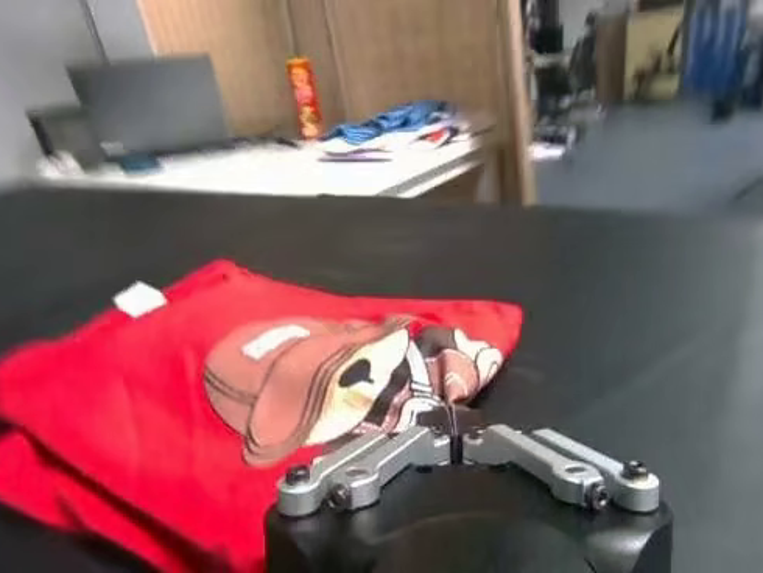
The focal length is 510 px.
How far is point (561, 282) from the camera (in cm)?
39.7
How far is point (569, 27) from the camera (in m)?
6.154
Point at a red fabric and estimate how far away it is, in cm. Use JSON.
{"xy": [112, 460], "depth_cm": 22.6}
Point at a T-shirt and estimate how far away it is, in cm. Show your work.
Location: (161, 410)
Edge pixels: (20, 511), (495, 302)
Apparent span = sqrt((495 - 20)**2 + (511 - 302)**2) = 519 px
Physical span ~ 26.4 cm
Depth = focal length * physical span / apparent span = 510 * 26.4 / 519 = 25.9 cm
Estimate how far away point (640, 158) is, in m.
3.905
